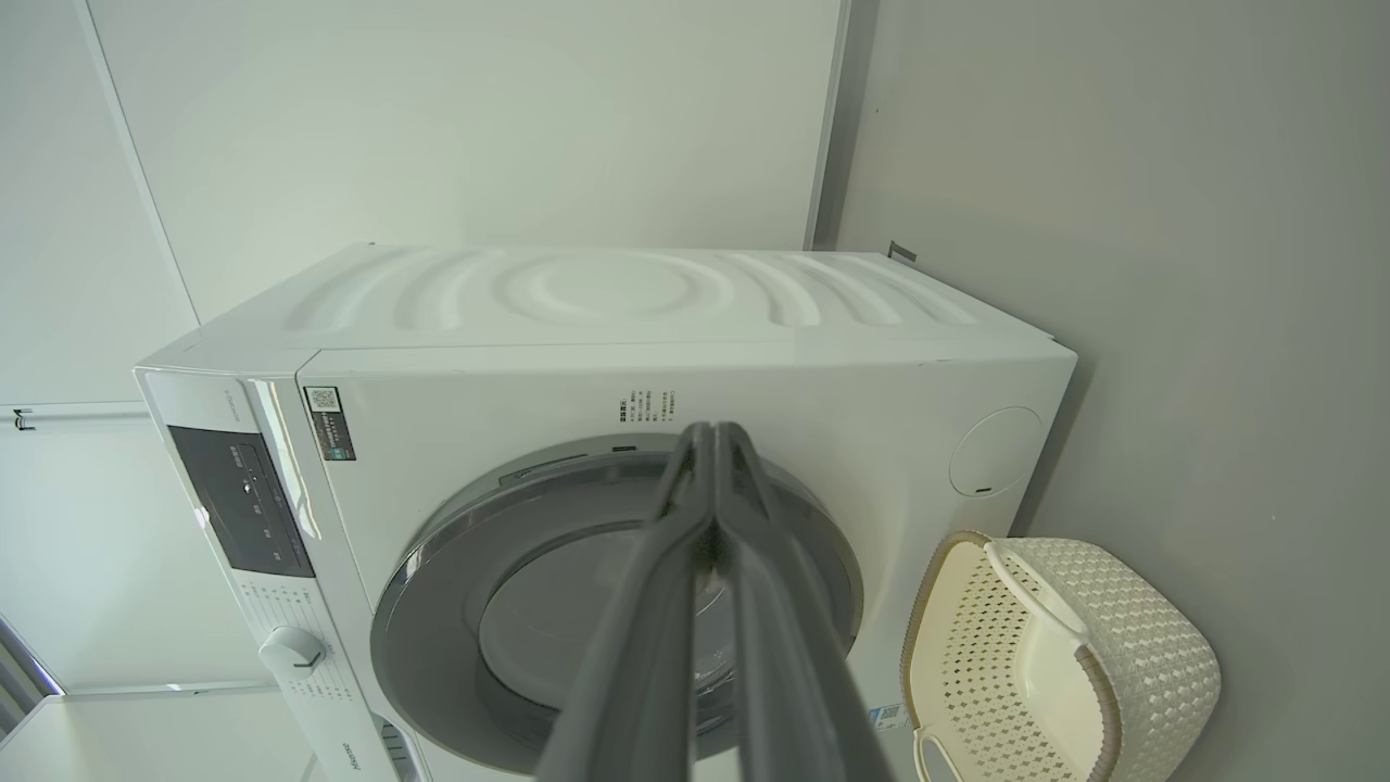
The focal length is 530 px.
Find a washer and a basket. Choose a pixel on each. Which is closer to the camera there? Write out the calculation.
Washer: pixel (421, 414), depth ≈ 42.9 cm
Basket: pixel (1059, 666), depth ≈ 54.5 cm
Comparison: 42.9 < 54.5
Closer: washer
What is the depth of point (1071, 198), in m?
0.560
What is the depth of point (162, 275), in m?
0.863
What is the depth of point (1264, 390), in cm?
37.4
